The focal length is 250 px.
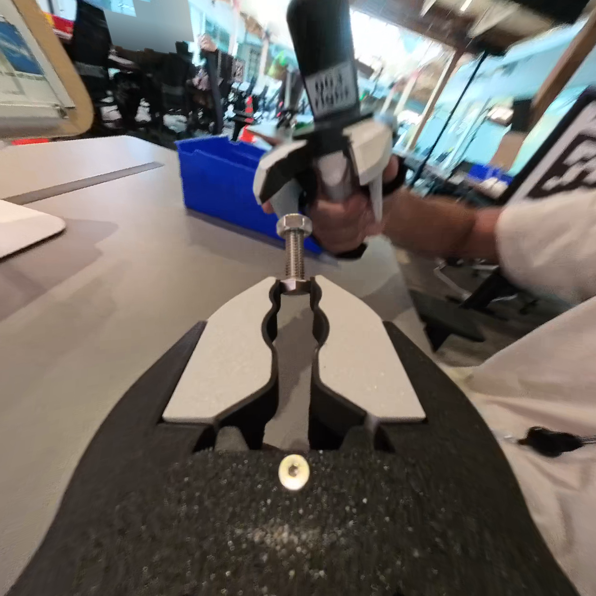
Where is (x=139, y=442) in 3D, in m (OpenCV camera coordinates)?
(-0.036, 0.033, 0.057)

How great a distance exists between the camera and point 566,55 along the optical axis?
2803 millimetres

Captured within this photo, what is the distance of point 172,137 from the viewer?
352.4cm

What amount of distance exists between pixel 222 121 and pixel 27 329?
7.510ft

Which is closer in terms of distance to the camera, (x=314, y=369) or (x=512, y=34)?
(x=314, y=369)

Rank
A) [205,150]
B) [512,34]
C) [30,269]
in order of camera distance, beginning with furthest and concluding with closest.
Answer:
[512,34] → [205,150] → [30,269]

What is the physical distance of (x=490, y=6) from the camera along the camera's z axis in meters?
3.958

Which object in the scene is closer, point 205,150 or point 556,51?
point 205,150

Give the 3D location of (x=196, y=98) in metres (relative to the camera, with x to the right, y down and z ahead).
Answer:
(-1.486, -2.929, 3.678)

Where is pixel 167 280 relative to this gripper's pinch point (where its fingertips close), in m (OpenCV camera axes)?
(-0.154, -0.011, 0.154)

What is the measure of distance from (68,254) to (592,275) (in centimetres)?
62.4

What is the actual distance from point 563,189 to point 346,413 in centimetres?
85.2

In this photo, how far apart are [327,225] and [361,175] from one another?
12.2 cm

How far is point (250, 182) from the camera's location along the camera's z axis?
1.314ft

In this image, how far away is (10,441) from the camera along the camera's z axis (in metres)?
0.150

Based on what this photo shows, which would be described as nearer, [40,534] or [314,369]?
[314,369]

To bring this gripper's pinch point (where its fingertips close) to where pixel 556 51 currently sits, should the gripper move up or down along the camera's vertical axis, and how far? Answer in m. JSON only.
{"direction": "up", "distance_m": 3.709}

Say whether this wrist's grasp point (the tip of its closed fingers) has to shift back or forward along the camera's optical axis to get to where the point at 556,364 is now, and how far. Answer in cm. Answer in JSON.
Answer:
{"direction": "forward", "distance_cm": 16.8}

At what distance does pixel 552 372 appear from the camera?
315 millimetres

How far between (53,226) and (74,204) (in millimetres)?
81

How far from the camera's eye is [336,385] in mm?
71

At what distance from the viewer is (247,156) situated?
0.564 metres

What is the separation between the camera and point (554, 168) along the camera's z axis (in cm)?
59.2

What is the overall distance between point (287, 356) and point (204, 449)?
20.3 cm

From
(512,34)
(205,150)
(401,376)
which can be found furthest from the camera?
(512,34)

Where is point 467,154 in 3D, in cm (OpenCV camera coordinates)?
(307.1, -261.4, 454.3)

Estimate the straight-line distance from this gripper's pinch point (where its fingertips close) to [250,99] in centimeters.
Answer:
591.9
